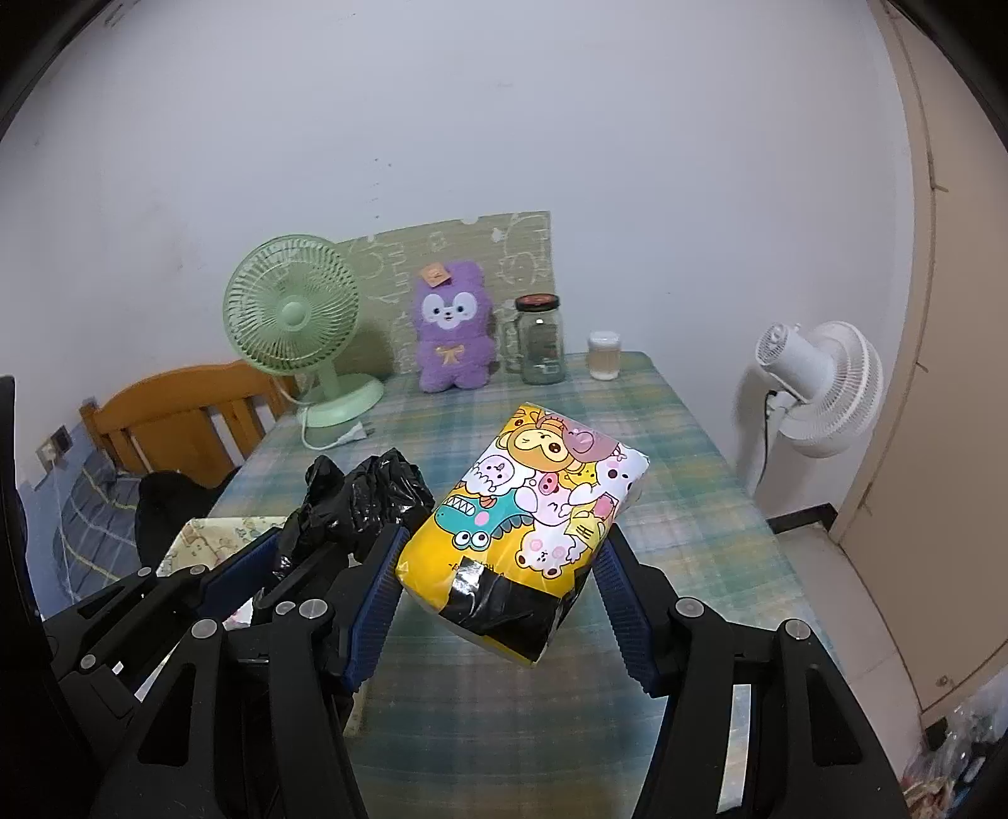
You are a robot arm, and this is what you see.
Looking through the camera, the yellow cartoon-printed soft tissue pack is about 3.9 inches away.
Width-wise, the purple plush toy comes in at 4.7 inches.
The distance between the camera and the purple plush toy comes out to 24.1 inches.
